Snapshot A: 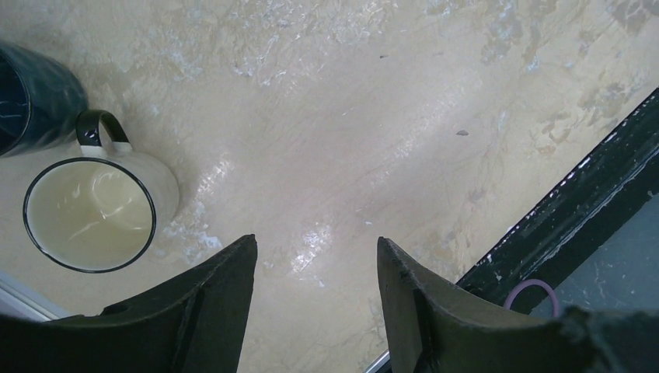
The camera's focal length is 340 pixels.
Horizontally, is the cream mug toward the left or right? left
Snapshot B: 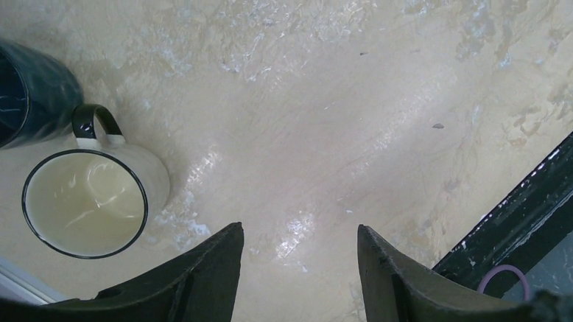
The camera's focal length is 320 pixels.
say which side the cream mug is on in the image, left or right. left
